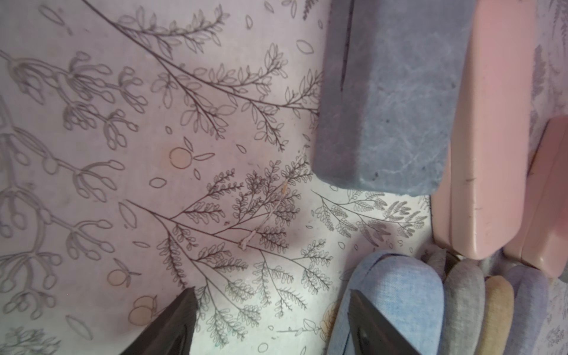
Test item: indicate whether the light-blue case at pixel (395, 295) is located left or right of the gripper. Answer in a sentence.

The lateral correction needed for the light-blue case at pixel (395, 295) is to the right.

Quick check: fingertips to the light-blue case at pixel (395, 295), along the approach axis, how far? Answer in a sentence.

Depth-wise, along the approach, the light-blue case at pixel (395, 295) lies in front of the fingers by 1.0 cm.

